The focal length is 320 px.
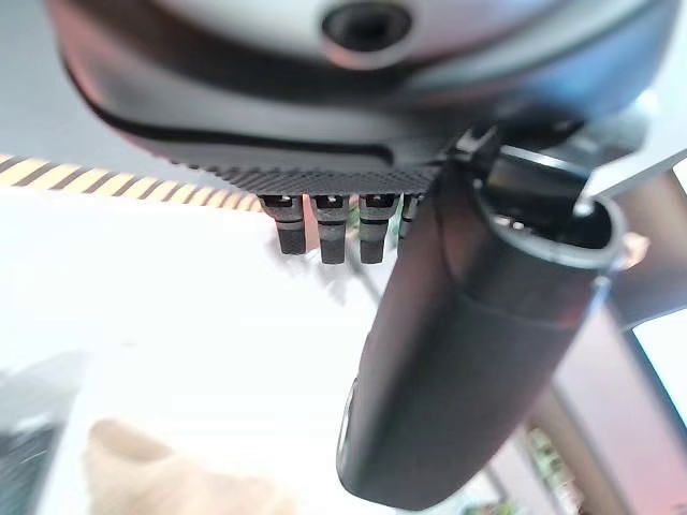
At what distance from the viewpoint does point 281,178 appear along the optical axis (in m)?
0.08

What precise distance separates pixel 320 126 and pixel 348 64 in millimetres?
11

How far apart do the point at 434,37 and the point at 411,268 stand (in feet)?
0.13

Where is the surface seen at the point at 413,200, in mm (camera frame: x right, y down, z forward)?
(20, -25, 115)

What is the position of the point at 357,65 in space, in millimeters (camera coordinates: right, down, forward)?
(0, -29, 47)

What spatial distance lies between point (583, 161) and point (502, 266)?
0.067ft

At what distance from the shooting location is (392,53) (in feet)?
0.15

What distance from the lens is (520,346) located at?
0.190ft

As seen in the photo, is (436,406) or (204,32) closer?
(204,32)

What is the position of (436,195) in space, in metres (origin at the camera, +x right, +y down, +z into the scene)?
(0.015, -0.014, 0.062)

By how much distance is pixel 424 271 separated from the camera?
0.06 m

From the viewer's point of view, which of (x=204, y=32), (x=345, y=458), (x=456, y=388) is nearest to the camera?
(x=204, y=32)

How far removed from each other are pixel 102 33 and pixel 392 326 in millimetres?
67

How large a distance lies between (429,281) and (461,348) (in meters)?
0.01

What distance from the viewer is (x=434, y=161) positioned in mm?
63

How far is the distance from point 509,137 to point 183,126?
0.176ft

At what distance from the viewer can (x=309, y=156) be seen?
63 mm

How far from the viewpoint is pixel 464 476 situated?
0.08m

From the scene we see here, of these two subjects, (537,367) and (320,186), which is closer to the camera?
(537,367)

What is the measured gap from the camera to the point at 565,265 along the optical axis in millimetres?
49

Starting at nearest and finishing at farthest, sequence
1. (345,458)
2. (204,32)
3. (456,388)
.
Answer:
1. (204,32)
2. (456,388)
3. (345,458)

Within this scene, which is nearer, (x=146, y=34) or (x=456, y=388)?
(x=146, y=34)

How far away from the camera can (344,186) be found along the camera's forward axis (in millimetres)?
82
